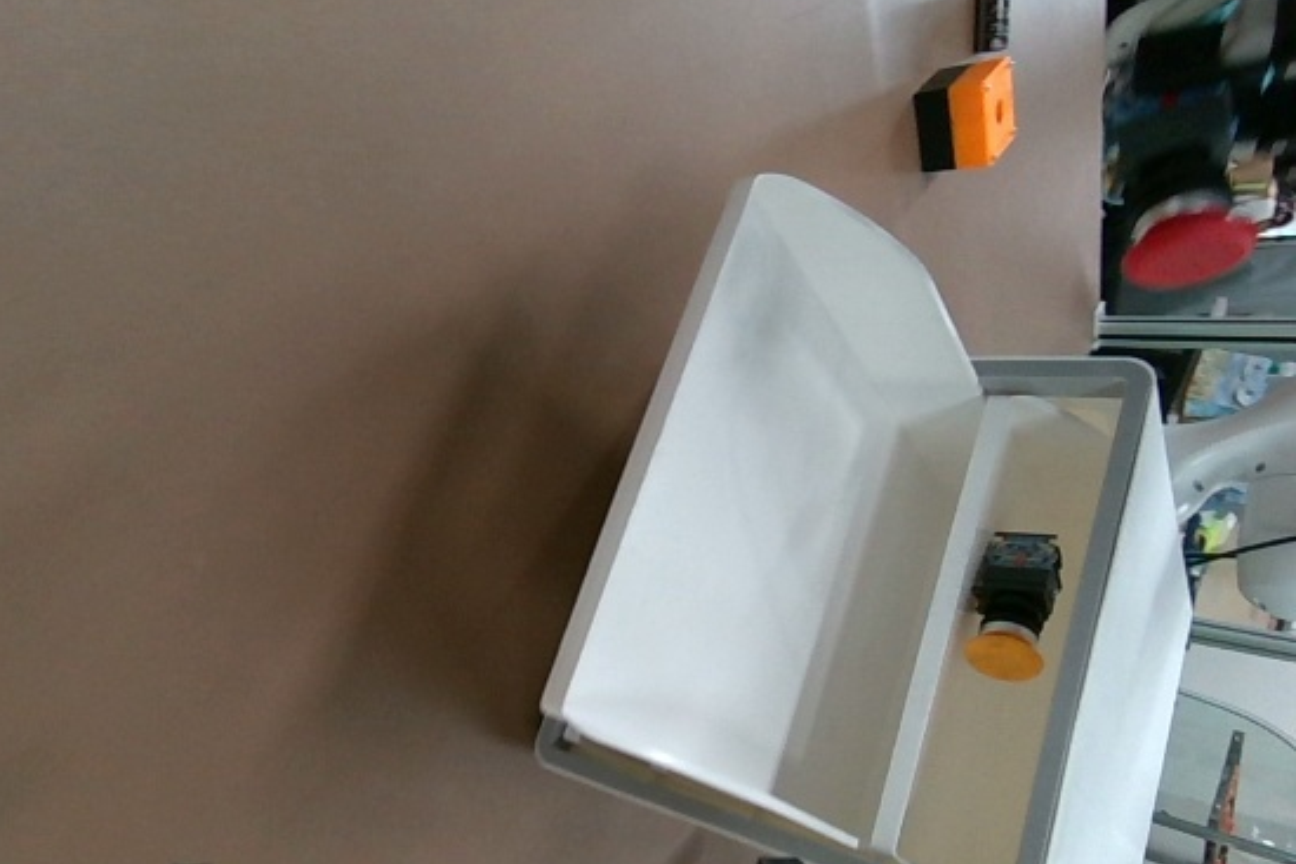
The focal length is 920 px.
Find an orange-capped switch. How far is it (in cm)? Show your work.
Position in the image: (962, 104)
Opposite edges: (962, 64), (969, 167)
Size in the image = sqrt((969 - 962)**2 + (167 - 64)**2) = 103 px
Actual size ~ 9.1 cm
Depth = focal length * actual size / size in the image = 920 * 9.1 / 103 = 81.3 cm
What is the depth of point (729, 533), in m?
0.425
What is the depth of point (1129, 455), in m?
0.441
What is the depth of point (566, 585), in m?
0.575
